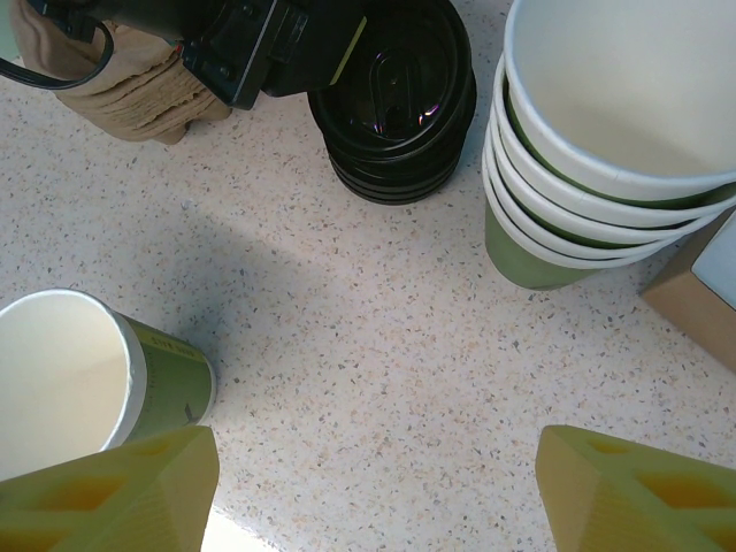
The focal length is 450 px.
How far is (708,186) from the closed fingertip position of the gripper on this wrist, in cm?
10.7

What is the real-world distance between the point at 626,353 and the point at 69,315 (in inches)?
12.20

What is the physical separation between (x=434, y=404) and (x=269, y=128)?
23.4 cm

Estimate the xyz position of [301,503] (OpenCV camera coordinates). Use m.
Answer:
(-0.041, 0.136, 0.273)

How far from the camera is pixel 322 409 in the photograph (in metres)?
0.285

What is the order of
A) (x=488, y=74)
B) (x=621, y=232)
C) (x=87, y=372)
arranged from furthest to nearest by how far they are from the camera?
(x=488, y=74) > (x=87, y=372) > (x=621, y=232)

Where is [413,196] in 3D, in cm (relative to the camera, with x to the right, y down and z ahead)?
(2.8, -5.4, 28.6)

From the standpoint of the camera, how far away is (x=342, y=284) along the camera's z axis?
304 mm

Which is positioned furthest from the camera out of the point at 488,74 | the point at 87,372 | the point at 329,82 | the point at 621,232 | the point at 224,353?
the point at 488,74

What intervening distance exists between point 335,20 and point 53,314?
194mm

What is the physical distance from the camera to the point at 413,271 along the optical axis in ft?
0.982

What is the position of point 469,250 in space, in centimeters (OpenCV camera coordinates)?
(6.6, -2.0, 29.8)

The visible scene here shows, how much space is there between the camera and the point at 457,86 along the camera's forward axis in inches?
9.63

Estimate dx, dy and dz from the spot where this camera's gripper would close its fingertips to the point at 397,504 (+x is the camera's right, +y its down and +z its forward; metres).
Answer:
(0.015, 0.098, 0.172)

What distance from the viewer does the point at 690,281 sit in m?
0.225

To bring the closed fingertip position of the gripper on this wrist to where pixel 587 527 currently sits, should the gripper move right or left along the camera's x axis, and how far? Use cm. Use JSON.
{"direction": "right", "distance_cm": 3.5}

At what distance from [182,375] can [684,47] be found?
25.4cm

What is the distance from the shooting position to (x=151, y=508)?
68mm

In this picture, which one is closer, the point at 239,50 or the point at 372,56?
the point at 239,50

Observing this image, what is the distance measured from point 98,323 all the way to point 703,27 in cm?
28.1

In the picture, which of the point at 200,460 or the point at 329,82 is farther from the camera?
the point at 329,82

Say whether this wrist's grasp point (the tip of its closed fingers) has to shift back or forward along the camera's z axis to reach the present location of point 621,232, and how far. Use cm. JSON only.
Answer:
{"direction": "forward", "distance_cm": 5.4}

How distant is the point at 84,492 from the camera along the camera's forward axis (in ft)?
0.234

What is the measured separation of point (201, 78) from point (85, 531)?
0.166 m

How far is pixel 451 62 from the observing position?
0.248 m

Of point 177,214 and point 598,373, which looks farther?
point 177,214

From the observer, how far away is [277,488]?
27.7cm
